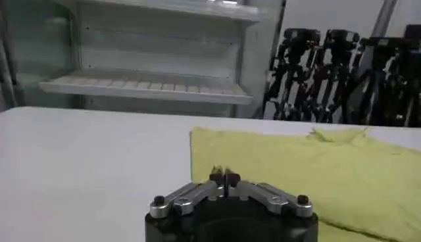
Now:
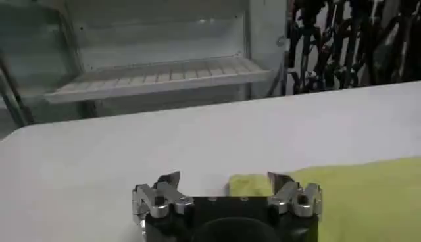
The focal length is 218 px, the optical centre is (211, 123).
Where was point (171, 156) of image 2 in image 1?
[146, 151]
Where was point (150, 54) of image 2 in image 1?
[148, 63]
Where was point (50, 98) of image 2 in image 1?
[44, 87]
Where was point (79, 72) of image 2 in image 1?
[77, 67]
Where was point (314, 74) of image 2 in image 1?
[292, 106]
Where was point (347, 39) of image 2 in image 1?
[326, 80]
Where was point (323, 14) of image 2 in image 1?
[306, 56]
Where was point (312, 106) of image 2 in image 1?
[274, 131]
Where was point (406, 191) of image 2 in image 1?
[317, 200]
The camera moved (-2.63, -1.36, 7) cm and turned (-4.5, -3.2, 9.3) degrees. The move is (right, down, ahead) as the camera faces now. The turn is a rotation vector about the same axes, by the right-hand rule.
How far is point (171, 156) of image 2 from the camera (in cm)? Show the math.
Same point in image 1: (146, 151)
Lens distortion: small
With the camera's turn undone = (146, 151) rotated by (4.5, 3.2, -9.3) degrees = (163, 142)
Disparity in y = 142 - 156 = -14 px
Pixels from centre = 142 - 123 = 19 px
Depth = (focal length * move down - pixels from centre * move ahead) / disparity = (218 * (-1.36) - 19 * 7) / (-14) = (-296.48 - 133) / (-14) = -429.48 / (-14) = 30.7 cm
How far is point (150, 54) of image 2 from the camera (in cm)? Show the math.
Same point in image 1: (148, 63)
Lens distortion: small
With the camera's turn undone = (148, 63) rotated by (4.5, 3.2, -9.3) degrees = (149, 56)
Disparity in y = 56 - 54 = 2 px, too small to triangulate
Estimated depth ~ 117.2 cm
